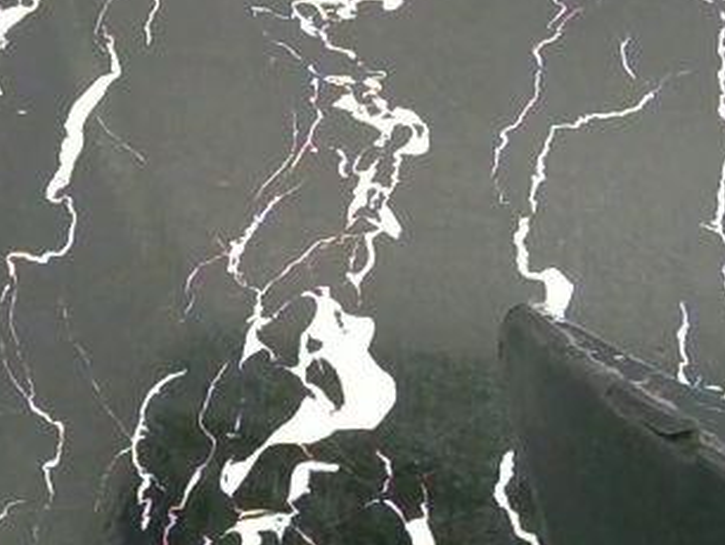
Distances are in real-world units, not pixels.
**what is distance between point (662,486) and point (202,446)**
145 mm

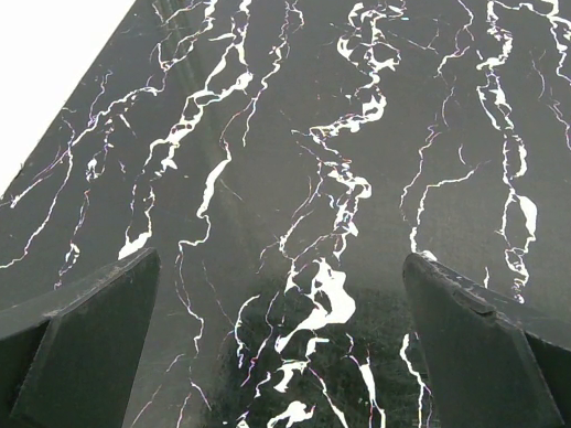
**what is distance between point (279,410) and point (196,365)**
49 mm

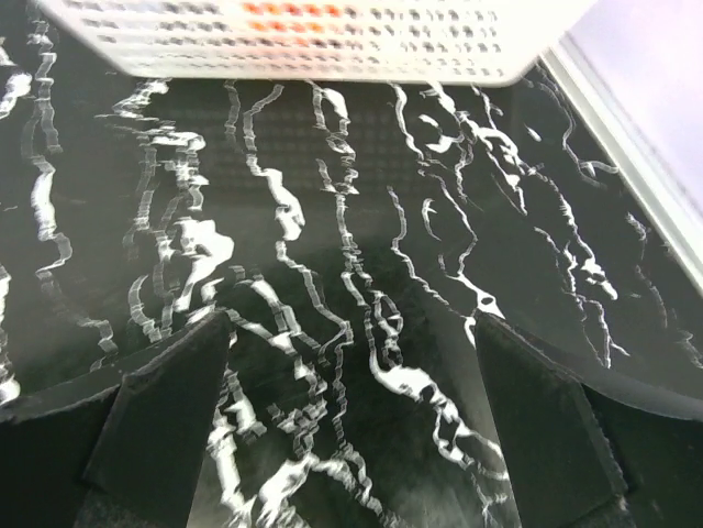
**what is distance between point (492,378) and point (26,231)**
282 mm

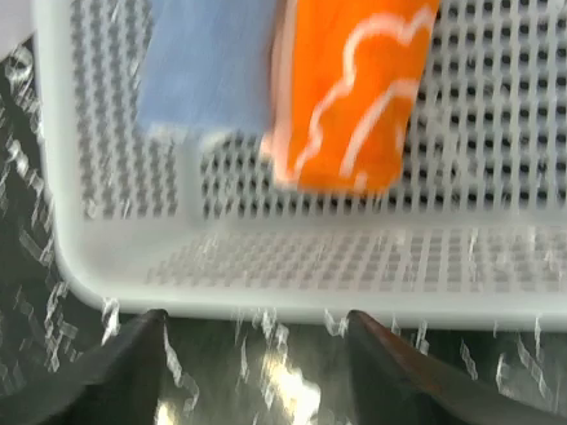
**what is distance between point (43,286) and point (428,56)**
355 mm

